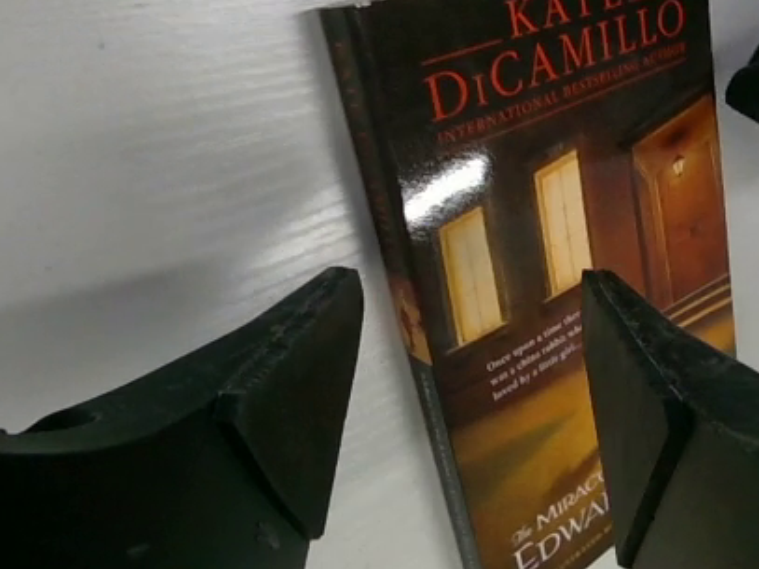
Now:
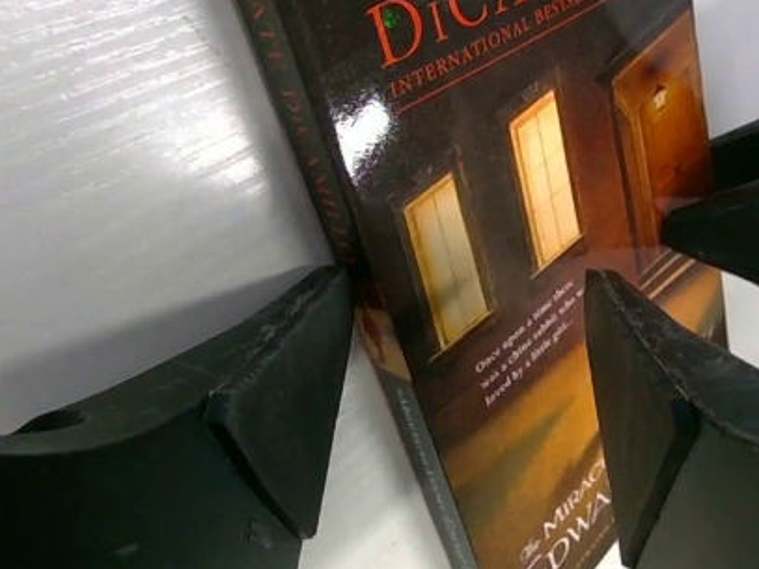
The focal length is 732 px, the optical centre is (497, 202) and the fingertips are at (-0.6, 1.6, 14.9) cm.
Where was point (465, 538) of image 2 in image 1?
[465, 511]
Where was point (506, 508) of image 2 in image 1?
[502, 492]
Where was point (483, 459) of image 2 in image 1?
[487, 445]
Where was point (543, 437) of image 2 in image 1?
[544, 439]
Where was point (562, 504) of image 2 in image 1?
[556, 503]
